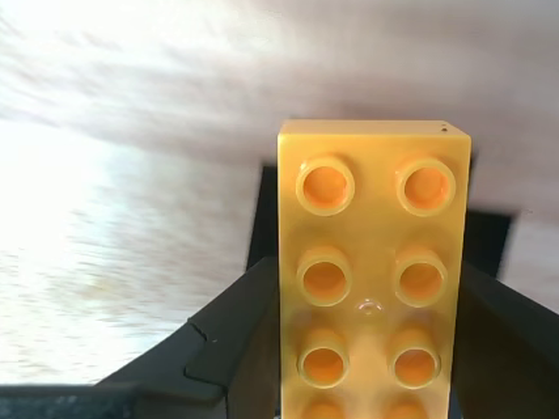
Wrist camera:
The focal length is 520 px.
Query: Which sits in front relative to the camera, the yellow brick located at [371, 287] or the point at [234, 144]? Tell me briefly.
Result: The yellow brick located at [371, 287] is closest.
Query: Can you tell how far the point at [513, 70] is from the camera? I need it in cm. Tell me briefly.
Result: About 12.9 cm from the camera.
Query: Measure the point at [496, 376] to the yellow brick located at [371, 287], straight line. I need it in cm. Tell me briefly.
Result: Estimated: 2.7 cm.
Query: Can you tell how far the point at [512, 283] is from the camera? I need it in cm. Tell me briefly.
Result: The depth is 14.1 cm.
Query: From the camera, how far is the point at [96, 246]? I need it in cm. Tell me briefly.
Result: Roughly 15.0 cm from the viewpoint.
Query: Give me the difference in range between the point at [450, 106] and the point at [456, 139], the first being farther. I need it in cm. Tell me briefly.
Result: Just about 4.7 cm.
